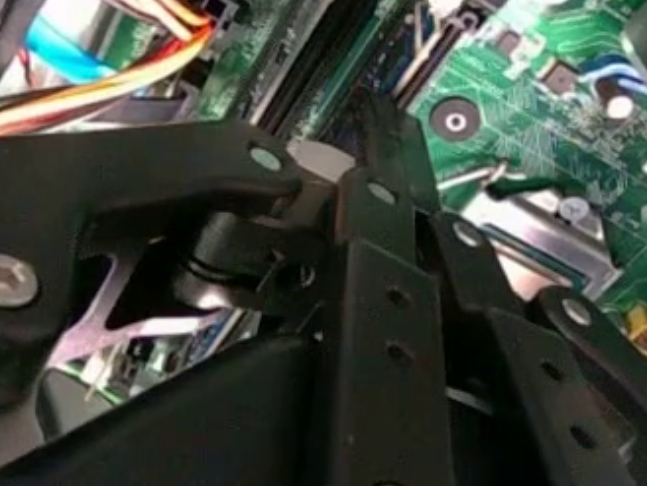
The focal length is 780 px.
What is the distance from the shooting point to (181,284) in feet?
0.373

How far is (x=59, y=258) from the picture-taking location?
8.2cm

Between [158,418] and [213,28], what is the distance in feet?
0.320

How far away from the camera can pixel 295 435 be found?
79 millimetres

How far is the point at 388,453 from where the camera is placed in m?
0.073

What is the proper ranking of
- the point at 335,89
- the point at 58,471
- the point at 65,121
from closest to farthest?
1. the point at 58,471
2. the point at 65,121
3. the point at 335,89

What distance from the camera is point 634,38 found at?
0.138m

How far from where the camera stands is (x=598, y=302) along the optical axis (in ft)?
0.713

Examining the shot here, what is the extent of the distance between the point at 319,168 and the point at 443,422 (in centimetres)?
6.7

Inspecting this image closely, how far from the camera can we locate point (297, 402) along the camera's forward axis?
0.273ft

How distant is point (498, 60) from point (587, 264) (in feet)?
0.202

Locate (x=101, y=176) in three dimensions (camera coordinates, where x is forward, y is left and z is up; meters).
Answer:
(0.097, 0.028, 0.008)

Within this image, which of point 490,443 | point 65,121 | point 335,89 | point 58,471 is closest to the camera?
point 58,471

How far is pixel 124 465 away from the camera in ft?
0.220

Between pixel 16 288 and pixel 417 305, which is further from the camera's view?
pixel 417 305

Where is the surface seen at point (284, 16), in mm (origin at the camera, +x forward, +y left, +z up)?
(169, 9, 50)

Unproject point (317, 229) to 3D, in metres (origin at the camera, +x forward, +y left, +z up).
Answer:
(0.121, 0.001, 0.002)

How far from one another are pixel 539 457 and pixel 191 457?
1.45 inches

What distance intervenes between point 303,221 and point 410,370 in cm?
4.1

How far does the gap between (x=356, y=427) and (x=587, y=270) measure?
0.483 ft

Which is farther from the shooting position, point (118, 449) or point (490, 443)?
point (490, 443)

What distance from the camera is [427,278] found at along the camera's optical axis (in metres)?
0.105
